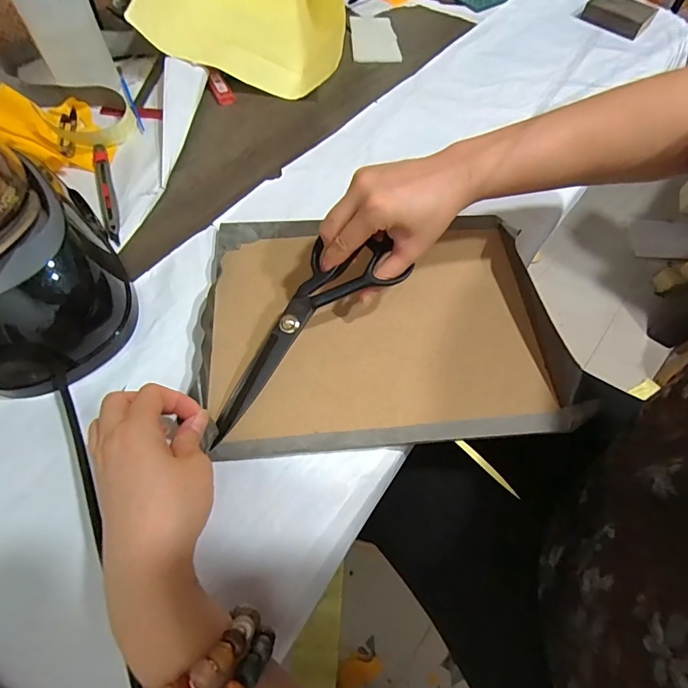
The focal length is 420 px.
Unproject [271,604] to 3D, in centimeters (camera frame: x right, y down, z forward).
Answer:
(-5.2, 18.9, 30.7)

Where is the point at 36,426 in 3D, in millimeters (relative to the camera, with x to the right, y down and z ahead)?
(-256, 69, 352)

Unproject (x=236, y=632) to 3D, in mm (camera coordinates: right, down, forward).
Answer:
(-57, 152, 223)

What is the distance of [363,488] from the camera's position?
34.8 cm

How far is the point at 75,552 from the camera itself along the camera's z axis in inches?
12.46

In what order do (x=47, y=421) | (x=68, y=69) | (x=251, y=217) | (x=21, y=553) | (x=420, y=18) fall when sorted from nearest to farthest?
(x=21, y=553)
(x=47, y=421)
(x=251, y=217)
(x=68, y=69)
(x=420, y=18)

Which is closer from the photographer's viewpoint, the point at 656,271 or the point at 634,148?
the point at 634,148

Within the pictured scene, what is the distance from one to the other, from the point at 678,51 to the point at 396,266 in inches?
29.49

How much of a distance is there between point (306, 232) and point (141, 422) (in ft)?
0.880

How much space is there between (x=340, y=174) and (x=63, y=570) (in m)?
0.467

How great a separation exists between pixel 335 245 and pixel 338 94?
14.47 inches

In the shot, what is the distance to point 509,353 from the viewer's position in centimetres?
39.0

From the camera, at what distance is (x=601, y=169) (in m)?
0.349

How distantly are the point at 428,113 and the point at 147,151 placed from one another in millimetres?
369

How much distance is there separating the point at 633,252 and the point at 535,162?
134.9 centimetres

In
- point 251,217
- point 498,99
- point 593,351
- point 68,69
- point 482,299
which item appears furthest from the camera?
point 593,351

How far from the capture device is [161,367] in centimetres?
37.9

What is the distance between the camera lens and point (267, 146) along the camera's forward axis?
538 mm

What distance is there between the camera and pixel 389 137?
21.68 inches

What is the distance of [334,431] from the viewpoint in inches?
13.89

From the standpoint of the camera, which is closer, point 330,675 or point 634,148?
point 634,148

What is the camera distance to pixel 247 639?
0.226m
